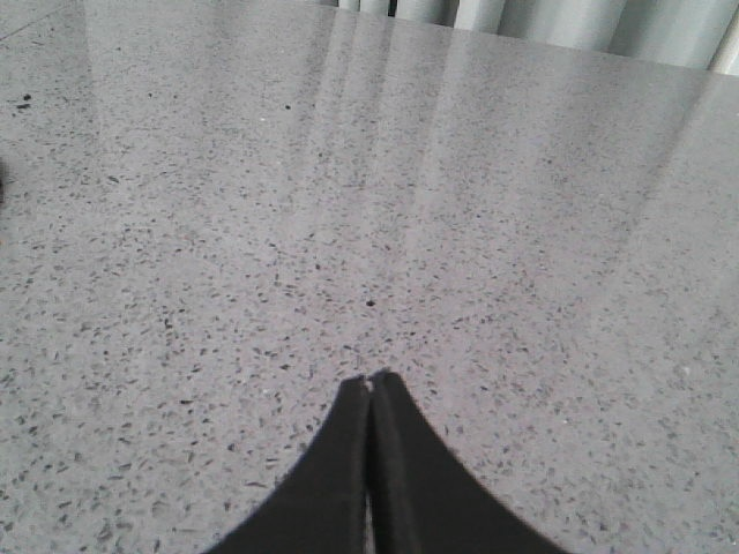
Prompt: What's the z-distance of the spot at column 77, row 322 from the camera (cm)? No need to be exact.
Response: 18

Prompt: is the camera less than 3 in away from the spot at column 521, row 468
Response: Nope.

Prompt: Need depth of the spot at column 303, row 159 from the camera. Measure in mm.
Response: 294

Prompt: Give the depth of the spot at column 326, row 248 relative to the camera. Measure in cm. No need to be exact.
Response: 24

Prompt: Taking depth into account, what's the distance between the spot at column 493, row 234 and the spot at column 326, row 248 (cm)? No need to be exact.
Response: 8

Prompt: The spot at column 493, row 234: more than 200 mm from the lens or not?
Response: Yep.

